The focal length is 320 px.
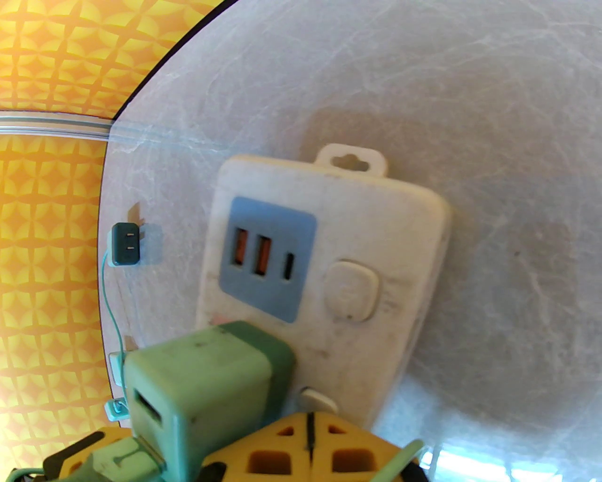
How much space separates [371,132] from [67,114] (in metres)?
0.540

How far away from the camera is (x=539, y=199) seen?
0.073 metres

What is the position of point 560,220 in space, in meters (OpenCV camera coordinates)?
(0.076, -0.011, 0.068)

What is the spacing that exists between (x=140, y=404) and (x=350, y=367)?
6.2 cm

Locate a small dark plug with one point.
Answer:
[125, 243]

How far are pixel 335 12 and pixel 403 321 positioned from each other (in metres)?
0.146

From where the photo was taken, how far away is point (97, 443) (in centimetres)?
8.8

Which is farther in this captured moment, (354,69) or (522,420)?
(354,69)

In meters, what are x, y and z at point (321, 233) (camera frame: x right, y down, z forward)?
(0.005, -0.007, 0.084)

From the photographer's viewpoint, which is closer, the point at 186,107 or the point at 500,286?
the point at 500,286

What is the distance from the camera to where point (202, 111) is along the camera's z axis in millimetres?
197

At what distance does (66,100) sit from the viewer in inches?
12.98

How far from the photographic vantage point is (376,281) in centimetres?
7.7

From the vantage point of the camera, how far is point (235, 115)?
0.558 ft

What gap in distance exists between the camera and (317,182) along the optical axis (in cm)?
8.5

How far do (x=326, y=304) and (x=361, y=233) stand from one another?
22mm

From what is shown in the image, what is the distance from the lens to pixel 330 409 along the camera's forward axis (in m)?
0.087

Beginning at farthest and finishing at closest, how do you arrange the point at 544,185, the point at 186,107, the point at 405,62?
the point at 186,107 → the point at 405,62 → the point at 544,185
